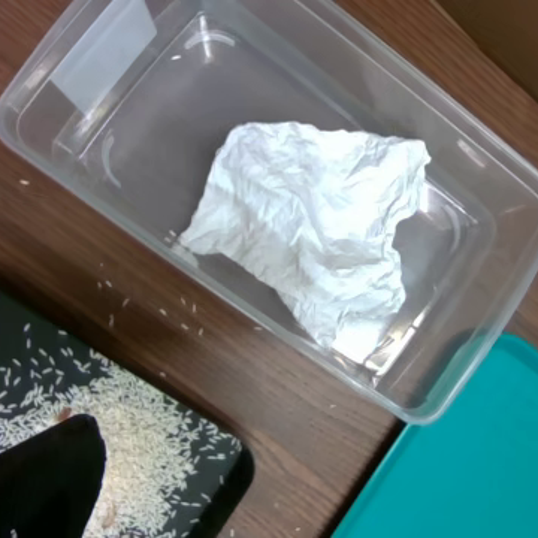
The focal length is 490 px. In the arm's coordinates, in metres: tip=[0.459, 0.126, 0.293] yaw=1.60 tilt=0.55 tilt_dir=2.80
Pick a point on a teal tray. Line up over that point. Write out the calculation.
Teal tray: pixel (467, 480)
Where the gripper would land: (257, 331)
Error right in the picture ≈ 0.178 m
Error up in the picture ≈ -0.129 m
Picture right, in the arm's axes = (cos(yaw), sin(yaw)) = (cos(1.60), sin(1.60)) = (-0.029, 1.000)
Picture up, in the arm's axes = (-sin(yaw), cos(yaw)) = (-1.000, -0.029)
Move = error right × picture right + error up × picture up = 0.178 × (-0.029, 1.000) + (-0.129) × (-1.000, -0.029) = (0.124, 0.182) m
Goal = tip + move = (0.459, 0.126) + (0.124, 0.182) = (0.583, 0.308) m
Length of the move = √(0.124² + 0.182²) = 0.220 m
Lined up already (within 0.02 m)? 0.220 ≥ 0.02, so no
